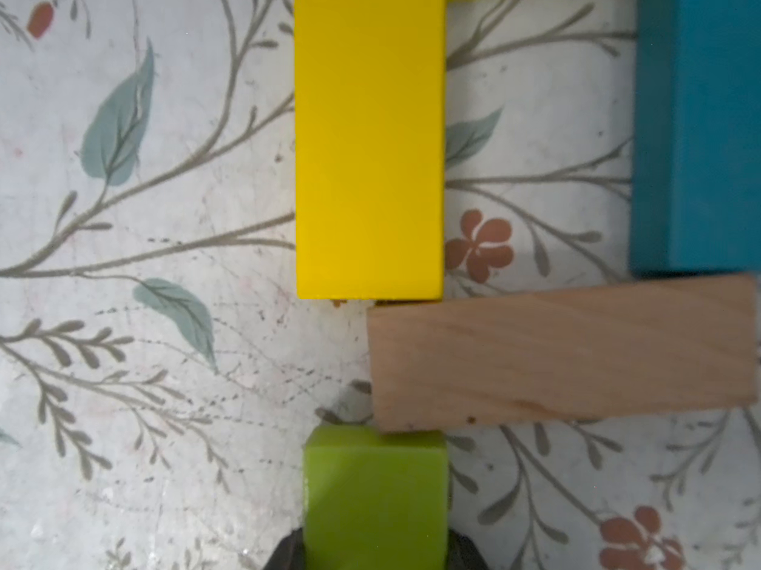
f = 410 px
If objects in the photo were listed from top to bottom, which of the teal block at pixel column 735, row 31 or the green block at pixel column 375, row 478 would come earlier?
the teal block
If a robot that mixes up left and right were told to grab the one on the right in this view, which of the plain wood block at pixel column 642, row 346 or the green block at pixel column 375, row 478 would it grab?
the green block
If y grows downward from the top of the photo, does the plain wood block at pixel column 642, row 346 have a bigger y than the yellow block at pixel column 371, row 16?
yes
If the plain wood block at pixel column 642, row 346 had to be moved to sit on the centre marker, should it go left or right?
left
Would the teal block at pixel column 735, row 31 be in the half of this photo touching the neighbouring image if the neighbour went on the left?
no
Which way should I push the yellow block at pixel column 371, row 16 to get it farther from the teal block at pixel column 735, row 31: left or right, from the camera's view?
left
